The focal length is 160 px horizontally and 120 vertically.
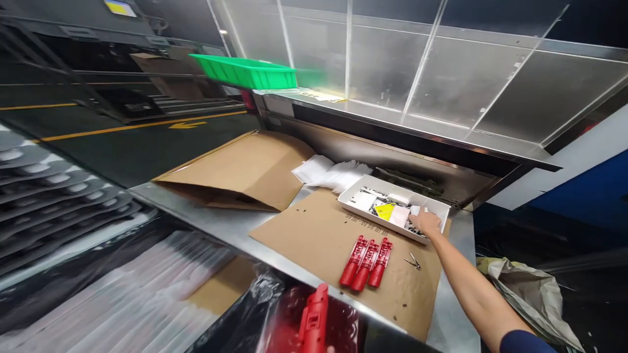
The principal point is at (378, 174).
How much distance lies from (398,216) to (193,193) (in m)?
0.71

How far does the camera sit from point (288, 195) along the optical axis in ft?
1.96

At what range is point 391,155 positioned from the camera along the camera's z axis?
2.311 feet

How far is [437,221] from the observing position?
49.0 centimetres

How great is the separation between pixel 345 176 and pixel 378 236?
33.2 centimetres

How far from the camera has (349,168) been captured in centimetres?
74.7

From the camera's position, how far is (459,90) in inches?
16.78

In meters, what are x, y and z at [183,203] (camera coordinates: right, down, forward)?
(-0.647, 0.126, 0.531)

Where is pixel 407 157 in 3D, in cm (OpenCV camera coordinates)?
(12.9, -10.2, 69.2)

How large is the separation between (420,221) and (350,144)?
0.52 metres

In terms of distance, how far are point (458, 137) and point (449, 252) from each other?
403 millimetres

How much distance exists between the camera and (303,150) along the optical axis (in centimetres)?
76.5

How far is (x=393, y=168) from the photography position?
2.421 ft

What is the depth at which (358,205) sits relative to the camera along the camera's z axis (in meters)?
0.62

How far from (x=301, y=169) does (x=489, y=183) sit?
2.554 ft

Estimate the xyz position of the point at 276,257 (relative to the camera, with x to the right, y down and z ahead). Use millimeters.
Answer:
(-281, 301, 442)

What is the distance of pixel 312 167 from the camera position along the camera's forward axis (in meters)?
0.74

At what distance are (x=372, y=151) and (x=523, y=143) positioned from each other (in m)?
0.52
